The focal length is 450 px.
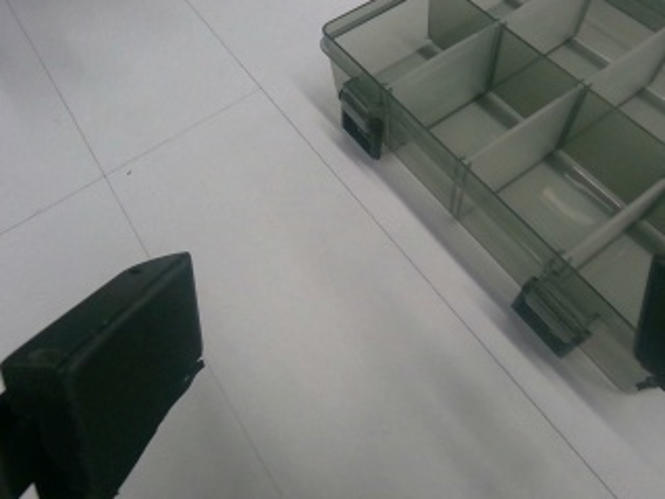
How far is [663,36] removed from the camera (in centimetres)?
17.6

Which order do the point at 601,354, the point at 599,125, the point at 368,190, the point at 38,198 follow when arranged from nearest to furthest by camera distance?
1. the point at 601,354
2. the point at 599,125
3. the point at 368,190
4. the point at 38,198

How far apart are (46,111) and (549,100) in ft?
0.87

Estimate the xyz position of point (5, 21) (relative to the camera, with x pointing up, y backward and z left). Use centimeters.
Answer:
(14.5, -30.6, 20.6)

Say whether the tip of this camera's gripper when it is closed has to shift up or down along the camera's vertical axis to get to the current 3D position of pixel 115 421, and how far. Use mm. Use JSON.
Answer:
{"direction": "down", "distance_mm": 19}

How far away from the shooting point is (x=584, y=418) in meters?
0.16

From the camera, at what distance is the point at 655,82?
0.21 m

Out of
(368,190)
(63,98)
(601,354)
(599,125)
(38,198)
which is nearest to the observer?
(601,354)

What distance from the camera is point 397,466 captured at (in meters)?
0.16

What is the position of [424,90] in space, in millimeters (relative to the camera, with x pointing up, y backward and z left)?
(70, -195, -41)

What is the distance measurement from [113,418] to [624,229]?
0.19 meters

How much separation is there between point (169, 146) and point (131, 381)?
0.627 feet

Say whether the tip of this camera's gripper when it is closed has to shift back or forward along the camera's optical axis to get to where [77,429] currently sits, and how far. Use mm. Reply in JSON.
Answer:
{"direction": "back", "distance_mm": 49}

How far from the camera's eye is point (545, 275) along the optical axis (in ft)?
0.48

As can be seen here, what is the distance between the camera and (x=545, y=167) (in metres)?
0.20

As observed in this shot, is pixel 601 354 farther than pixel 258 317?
No

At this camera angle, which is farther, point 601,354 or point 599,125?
point 599,125

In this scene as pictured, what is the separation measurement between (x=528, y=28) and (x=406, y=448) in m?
0.19

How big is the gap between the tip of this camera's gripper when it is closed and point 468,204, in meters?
0.07

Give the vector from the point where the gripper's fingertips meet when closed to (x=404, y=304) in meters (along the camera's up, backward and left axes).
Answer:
(-0.016, -0.074, -0.011)

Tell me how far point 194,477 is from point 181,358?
0.11 metres

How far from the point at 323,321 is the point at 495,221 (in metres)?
0.08

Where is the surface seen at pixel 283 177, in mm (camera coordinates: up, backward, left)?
(35, -222, 23)

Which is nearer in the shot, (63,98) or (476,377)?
(476,377)

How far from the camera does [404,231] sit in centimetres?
20.0

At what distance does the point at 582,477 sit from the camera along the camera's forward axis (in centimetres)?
14.9

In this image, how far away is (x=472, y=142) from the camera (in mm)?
213
